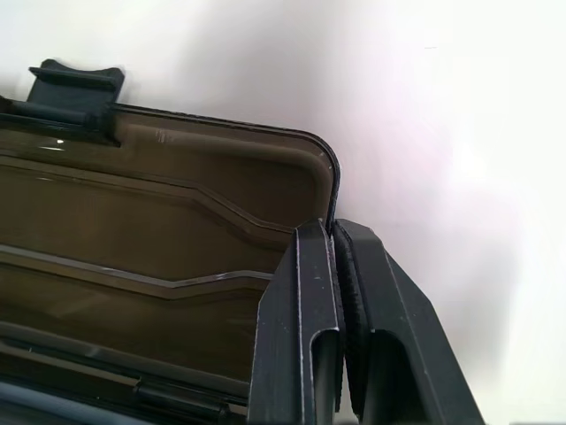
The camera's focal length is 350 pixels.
The real-world distance between the surface at (300, 305) and the surface at (114, 91) is approximately 10.0 cm.
Measured in 3D, the distance from the surface at (405, 306) to the surface at (495, 386) is 5.9 cm.
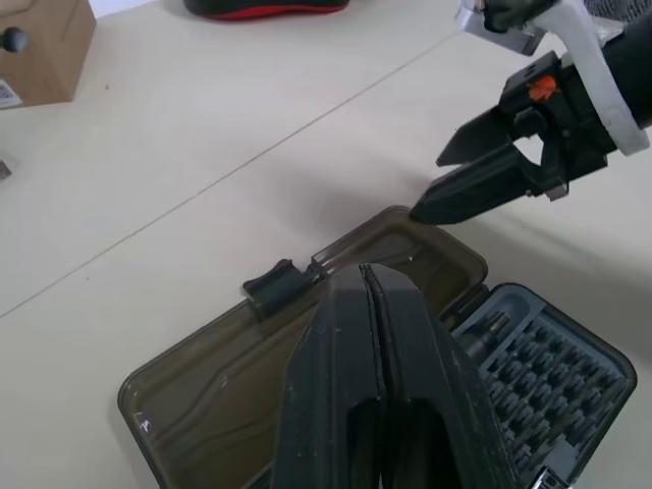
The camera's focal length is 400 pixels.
The real-world distance between the surface at (155, 363) and the surface at (596, 333) is approximately 24.0 cm.
Measured in 3D, the distance from the surface at (578, 371) to the surface at (114, 435) is 22.4 cm.
